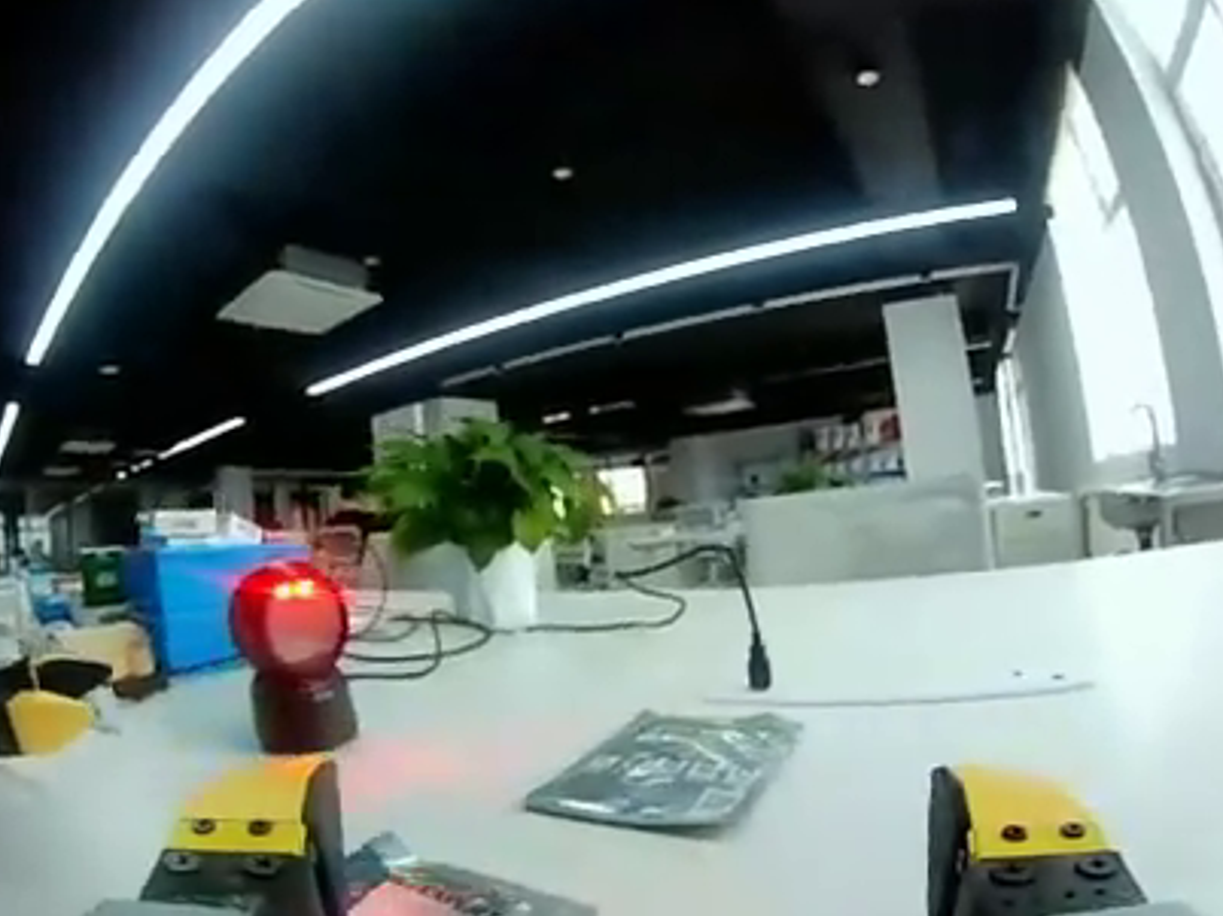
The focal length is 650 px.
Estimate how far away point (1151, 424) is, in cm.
220.1
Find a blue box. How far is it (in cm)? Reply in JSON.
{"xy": [181, 585], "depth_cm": 57.1}
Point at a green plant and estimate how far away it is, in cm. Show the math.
Pixel: (485, 485)
Edge pixels: (391, 514), (589, 468)
Apparent span = √((589 - 391)² + (514 - 468)²) = 203 px
True span ≈ 30.0 cm
Depth = focal length × true span / apparent span = 650 × 30.0 / 203 = 96.1 cm
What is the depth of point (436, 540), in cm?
88.1
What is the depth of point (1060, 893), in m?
0.058
